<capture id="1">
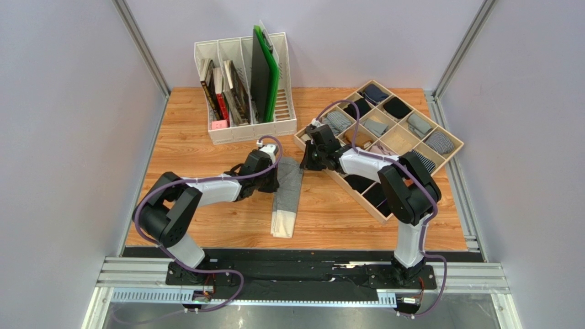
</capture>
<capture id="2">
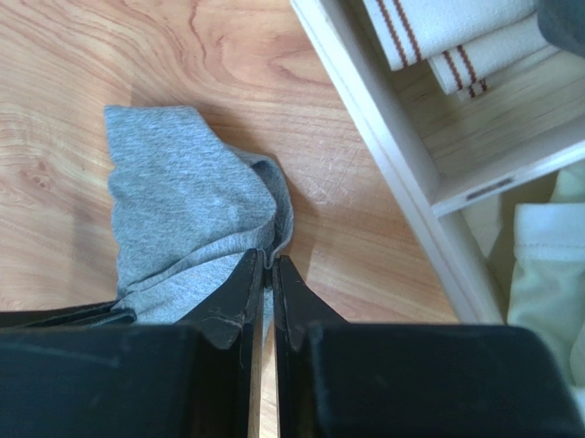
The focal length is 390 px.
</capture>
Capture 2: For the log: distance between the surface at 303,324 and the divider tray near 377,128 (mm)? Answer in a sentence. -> Measured in 3D, the distance from the surface at 303,324 to the divider tray near 377,128 is 50 mm.
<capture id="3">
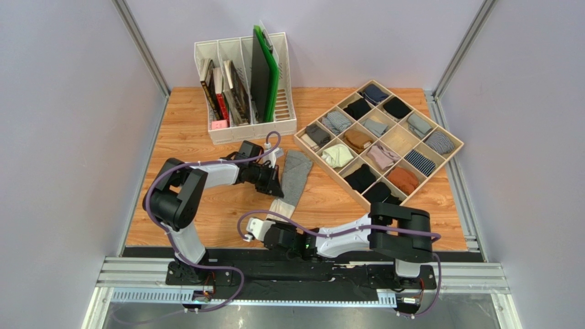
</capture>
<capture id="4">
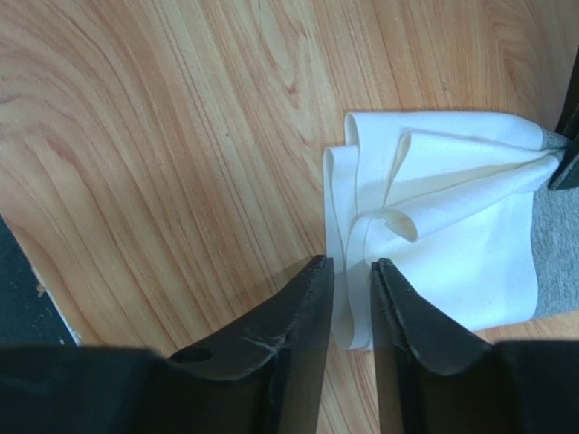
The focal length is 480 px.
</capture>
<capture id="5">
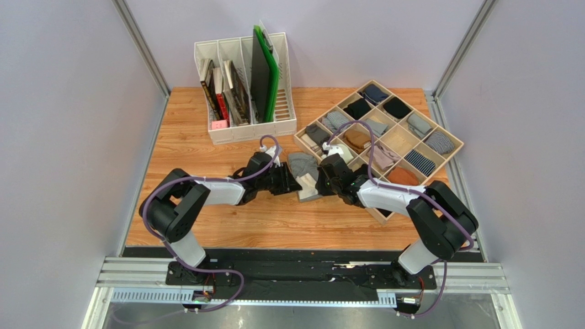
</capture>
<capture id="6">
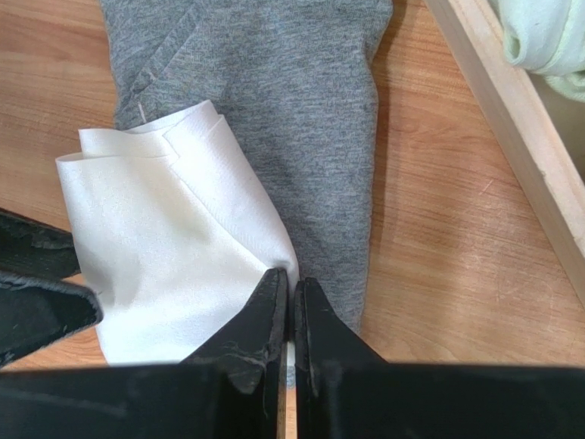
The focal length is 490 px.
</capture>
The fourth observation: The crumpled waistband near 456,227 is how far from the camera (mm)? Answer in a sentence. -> The crumpled waistband near 456,227 has a depth from the camera of 169 mm.
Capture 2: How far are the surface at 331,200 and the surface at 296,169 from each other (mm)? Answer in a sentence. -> The Euclidean distance from the surface at 331,200 to the surface at 296,169 measures 19 mm.
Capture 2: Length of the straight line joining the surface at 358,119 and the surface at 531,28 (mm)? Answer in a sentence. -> distance from the surface at 358,119 to the surface at 531,28 is roughly 47 mm
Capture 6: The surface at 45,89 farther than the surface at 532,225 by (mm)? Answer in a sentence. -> From the viewpoint, the surface at 45,89 is farther than the surface at 532,225 by approximately 44 mm.
